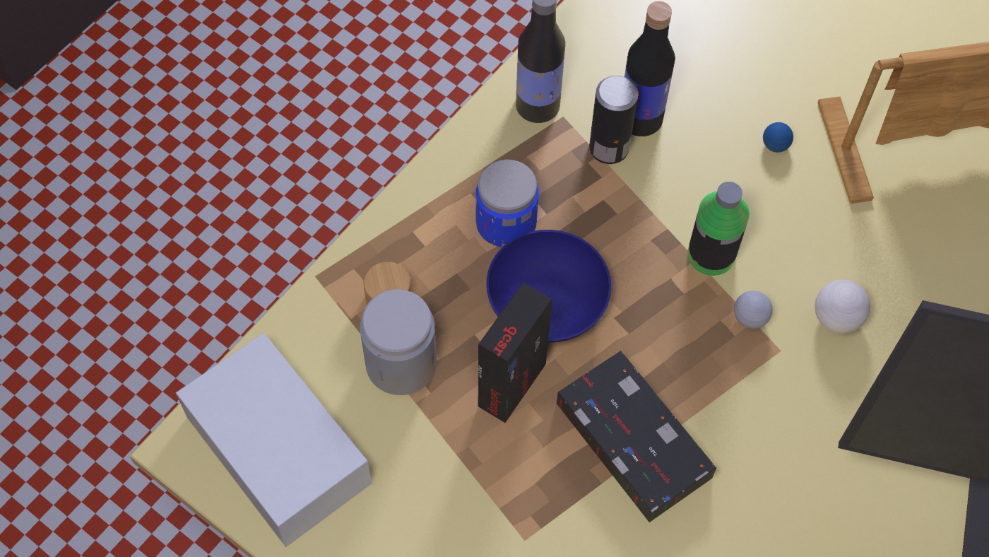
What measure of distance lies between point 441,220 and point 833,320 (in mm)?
510

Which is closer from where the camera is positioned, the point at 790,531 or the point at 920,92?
the point at 790,531

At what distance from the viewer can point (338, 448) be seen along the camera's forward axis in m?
1.697

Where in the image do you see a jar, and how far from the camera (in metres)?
[398, 342], 1.705 metres

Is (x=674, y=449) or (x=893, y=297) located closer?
(x=674, y=449)

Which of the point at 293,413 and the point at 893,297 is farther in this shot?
the point at 893,297

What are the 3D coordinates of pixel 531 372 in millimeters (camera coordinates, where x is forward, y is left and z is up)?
(1778, -44, -112)

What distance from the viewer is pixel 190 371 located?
256.0cm

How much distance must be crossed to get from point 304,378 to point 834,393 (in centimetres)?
64.7

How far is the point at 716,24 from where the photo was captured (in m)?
2.073

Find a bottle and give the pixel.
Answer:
(651,69)

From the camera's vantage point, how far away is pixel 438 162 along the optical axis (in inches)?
77.34

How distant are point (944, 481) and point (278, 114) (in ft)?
4.925

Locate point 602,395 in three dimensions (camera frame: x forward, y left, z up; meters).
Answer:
(1.774, -0.128, -0.139)

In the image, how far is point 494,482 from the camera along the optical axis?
69.35 inches

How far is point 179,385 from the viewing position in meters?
2.548

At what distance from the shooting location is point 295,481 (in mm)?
1678

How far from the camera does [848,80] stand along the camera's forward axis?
2.032 meters

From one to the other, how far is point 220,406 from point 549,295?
1.420ft
